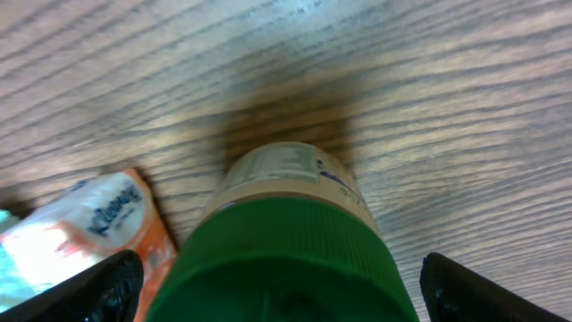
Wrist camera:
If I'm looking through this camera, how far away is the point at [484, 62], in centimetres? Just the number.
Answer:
12.1
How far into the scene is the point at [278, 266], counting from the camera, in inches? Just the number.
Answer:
2.3
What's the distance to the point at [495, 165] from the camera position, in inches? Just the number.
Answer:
5.3
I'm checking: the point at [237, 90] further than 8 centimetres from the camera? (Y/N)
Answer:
Y
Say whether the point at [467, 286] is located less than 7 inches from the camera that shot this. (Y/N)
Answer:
Y
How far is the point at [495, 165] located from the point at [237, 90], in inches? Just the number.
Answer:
4.9
